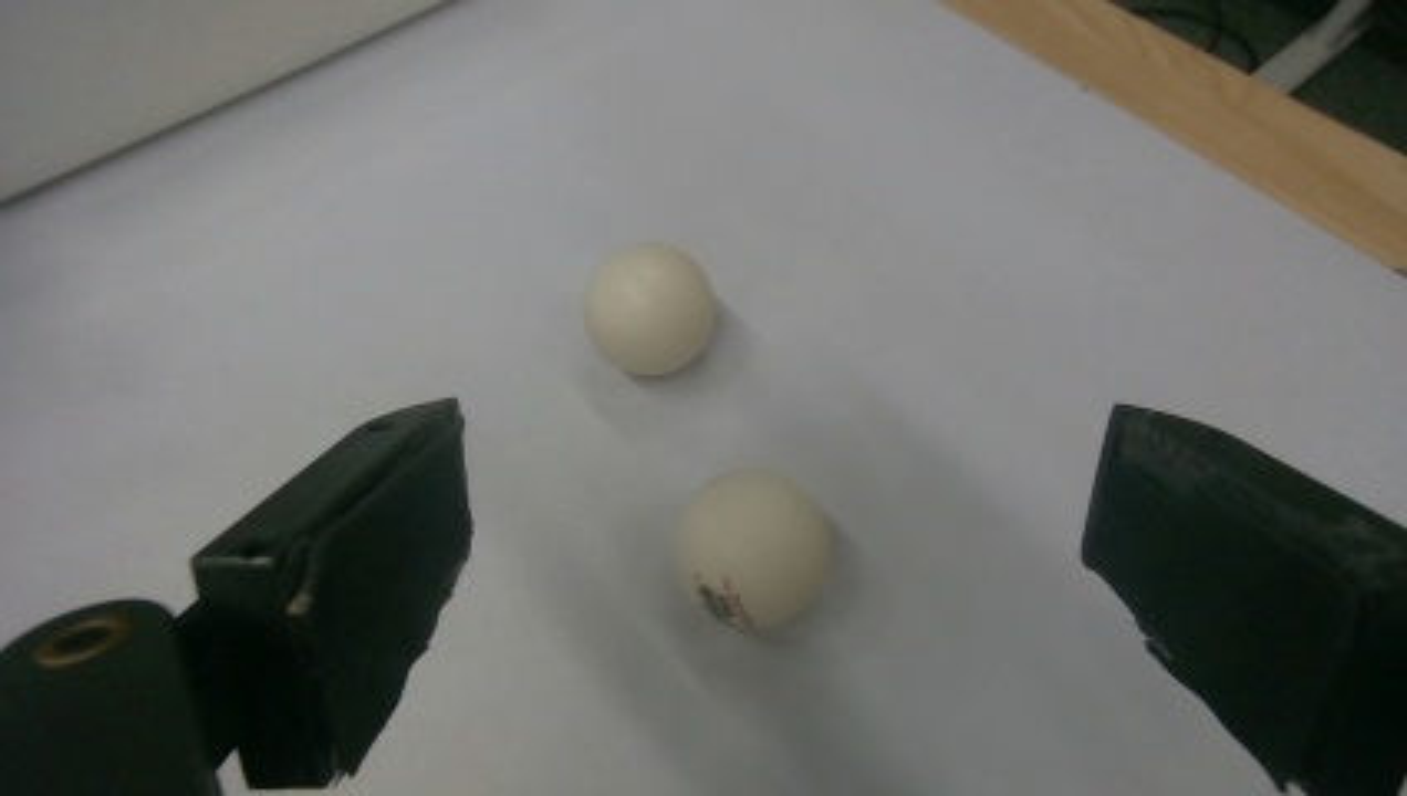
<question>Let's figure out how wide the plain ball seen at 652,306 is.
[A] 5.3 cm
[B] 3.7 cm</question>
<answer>B</answer>
